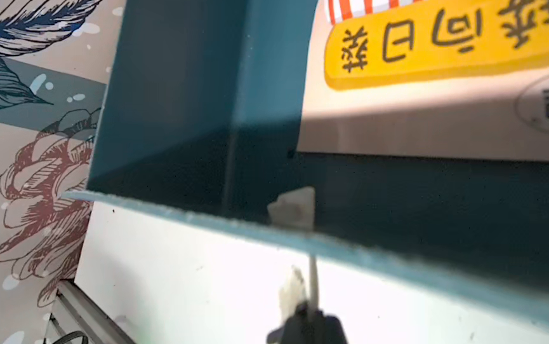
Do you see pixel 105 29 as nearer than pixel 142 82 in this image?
No

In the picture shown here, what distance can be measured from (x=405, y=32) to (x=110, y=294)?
46.6 centimetres

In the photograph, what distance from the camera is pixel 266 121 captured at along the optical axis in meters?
0.166

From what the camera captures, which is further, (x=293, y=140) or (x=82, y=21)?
(x=82, y=21)

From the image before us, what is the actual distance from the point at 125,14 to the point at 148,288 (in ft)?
1.025

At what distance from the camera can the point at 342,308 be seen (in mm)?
236

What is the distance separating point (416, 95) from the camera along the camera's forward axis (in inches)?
4.45

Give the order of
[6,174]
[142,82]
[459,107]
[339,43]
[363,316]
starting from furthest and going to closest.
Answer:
[6,174] → [363,316] → [142,82] → [339,43] → [459,107]

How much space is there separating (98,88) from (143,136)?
57.2 centimetres

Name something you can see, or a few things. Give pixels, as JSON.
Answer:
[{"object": "white tie", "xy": [295, 288]}]

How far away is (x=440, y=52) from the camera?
10.7cm

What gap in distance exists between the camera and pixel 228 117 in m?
0.180

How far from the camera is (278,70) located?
163 mm

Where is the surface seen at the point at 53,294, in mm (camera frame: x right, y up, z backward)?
(-316, -157, -684)

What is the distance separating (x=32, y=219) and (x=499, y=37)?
27.12 inches

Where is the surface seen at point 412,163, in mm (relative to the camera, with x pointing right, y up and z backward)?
(38, 3, -115)

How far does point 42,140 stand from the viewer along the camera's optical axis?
2.123 ft

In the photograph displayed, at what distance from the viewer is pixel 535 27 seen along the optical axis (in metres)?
0.088
